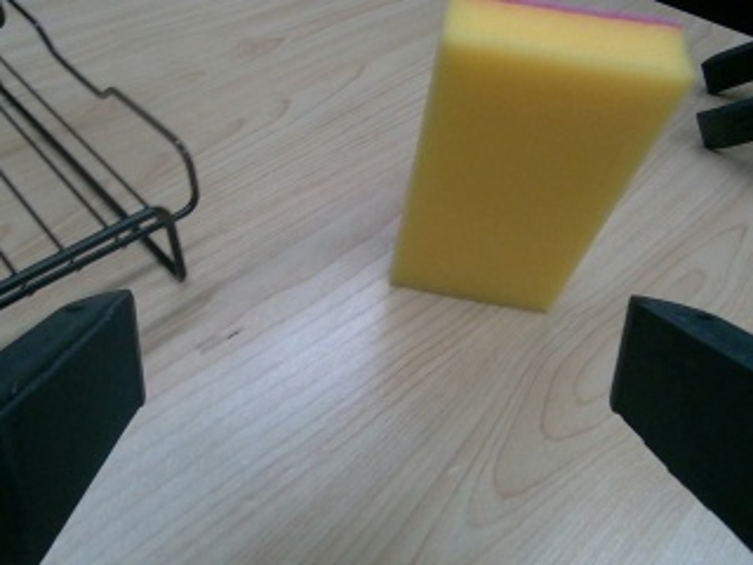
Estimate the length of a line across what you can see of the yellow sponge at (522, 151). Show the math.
Physical size ≈ 6.7 cm
Edge pixels: (424, 131), (631, 174)
Size in pixels = √((631 − 424)² + (174 − 131)²) = 211 px
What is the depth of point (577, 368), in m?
0.20
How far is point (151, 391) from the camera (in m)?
0.19
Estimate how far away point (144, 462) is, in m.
0.17
